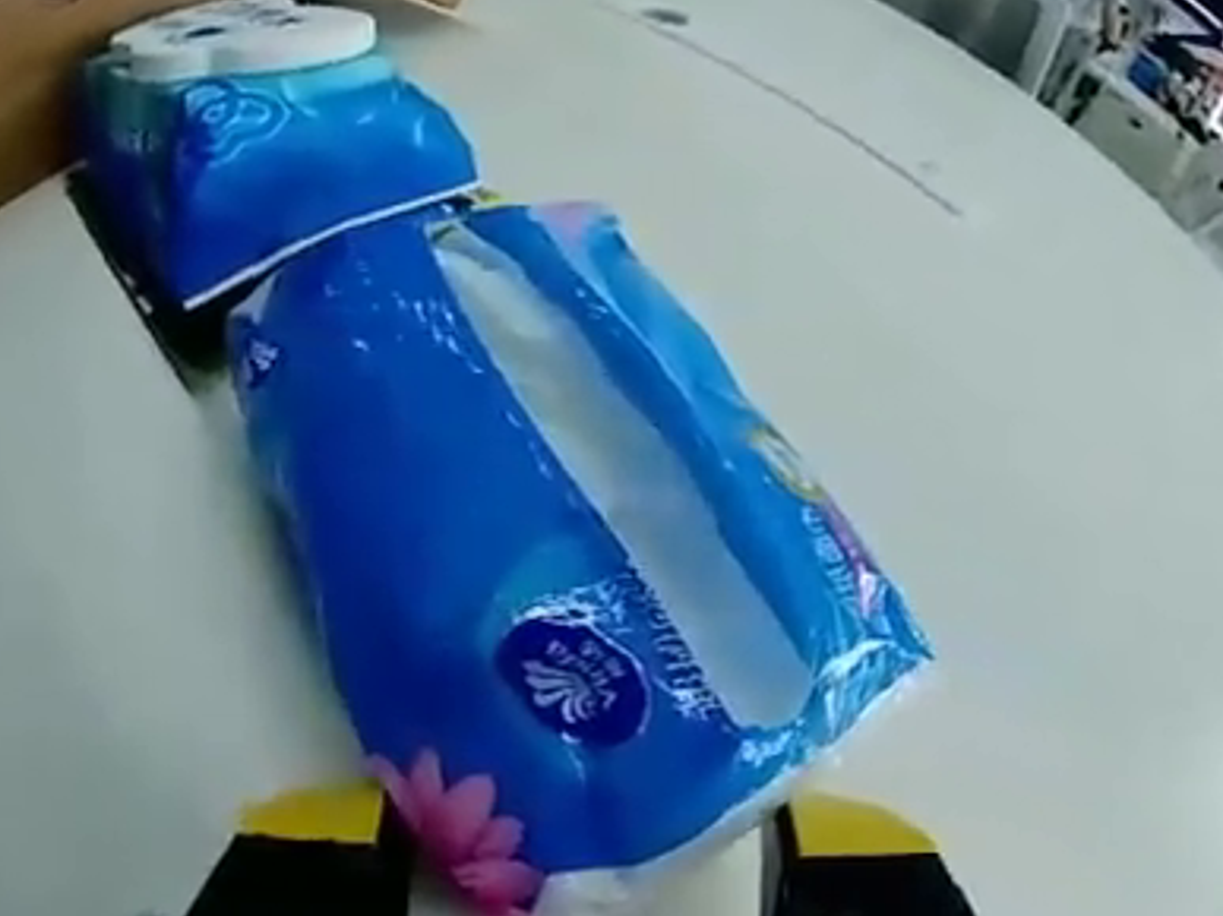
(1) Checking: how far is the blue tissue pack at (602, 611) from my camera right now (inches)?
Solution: 3.4 inches, roughly.
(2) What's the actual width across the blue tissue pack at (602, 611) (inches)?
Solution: My estimate is 3.0 inches.
